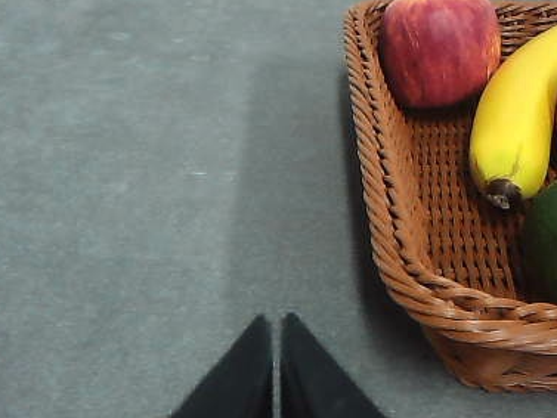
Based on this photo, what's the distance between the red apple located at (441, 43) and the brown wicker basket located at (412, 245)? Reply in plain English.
The straight-line distance between the red apple located at (441, 43) and the brown wicker basket located at (412, 245) is 7.0 inches.
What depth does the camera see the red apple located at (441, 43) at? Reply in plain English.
Measured from the camera, the red apple located at (441, 43) is 14.6 inches away.
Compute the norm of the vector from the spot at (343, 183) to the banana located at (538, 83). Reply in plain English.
The actual distance between the spot at (343, 183) and the banana located at (538, 83) is close to 4.7 inches.
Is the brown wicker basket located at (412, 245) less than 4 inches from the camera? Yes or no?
No
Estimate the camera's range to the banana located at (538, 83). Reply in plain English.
By my estimate, the banana located at (538, 83) is 14.2 inches from the camera.
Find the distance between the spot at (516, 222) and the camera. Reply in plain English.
The distance between the camera and the spot at (516, 222) comes out to 13.0 inches.
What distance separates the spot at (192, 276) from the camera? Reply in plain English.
The estimated depth of the spot at (192, 276) from the camera is 11.9 inches.
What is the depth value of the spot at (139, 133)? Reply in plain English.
The z-distance from the camera to the spot at (139, 133) is 15.9 inches.
